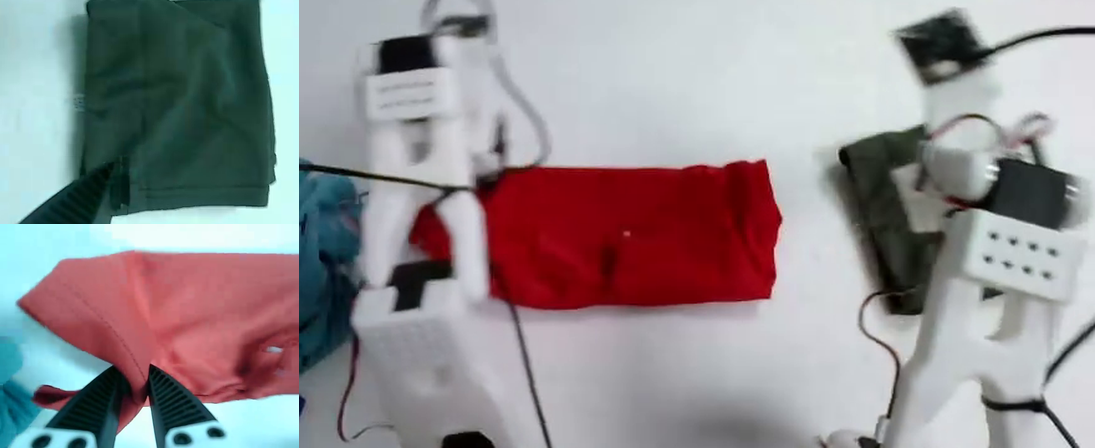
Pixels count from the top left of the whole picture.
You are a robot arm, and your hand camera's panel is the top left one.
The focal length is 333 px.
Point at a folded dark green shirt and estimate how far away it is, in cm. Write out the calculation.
Location: (180, 98)
Opposite edges: (172, 1), (179, 207)
Size in pixels = √((179 - 172)² + (207 - 1)²) = 206 px
Real size ≈ 15.7 cm
Distance = focal length × real size / size in pixels = 333 × 15.7 / 206 = 25.4 cm
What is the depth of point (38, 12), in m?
0.250
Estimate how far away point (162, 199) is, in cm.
25.1
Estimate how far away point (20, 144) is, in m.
0.247
